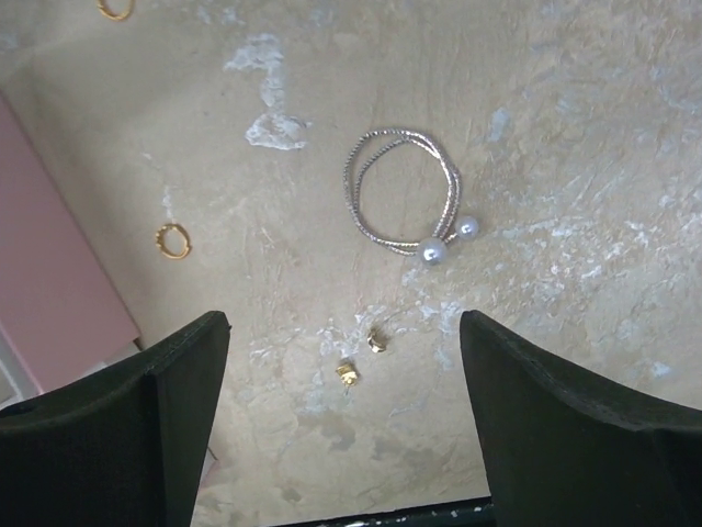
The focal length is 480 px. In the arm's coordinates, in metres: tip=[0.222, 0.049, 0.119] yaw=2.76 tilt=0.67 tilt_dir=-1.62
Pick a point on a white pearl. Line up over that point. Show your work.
White pearl: pixel (430, 251)
Spot straight below the gripper: (398, 246)
Offset right in the picture ≈ 0.018 m
Offset up in the picture ≈ 0.000 m
Picture right, in the arm's axes = (cos(yaw), sin(yaw)) = (cos(2.76), sin(2.76)) = (-0.928, 0.372)
Picture up, in the arm's axes = (-sin(yaw), cos(yaw)) = (-0.372, -0.928)
Move = offset right · picture right + offset up · picture up = 0.018 · (-0.928, 0.372) + 0.000 · (-0.372, -0.928) = (-0.017, 0.007) m
Goal = tip + move = (0.222, 0.049) + (-0.017, 0.007) = (0.205, 0.056) m
Distance to move = √((-0.017)² + 0.007²) = 0.018 m
Already lined up (within 0.02 m)? 0.018 < 0.02, so yes
